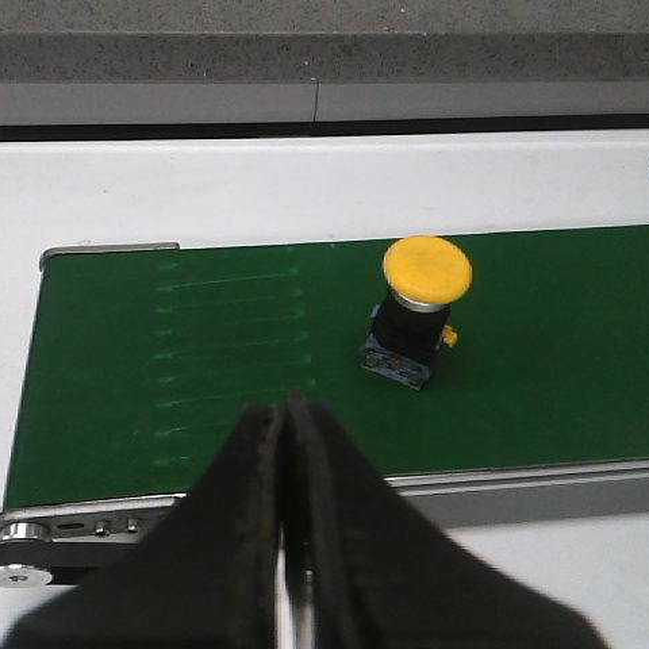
How wide do my fingers need to spread to hold the yellow button?
Answer:
The width across the yellow button works out to 1.5 in.
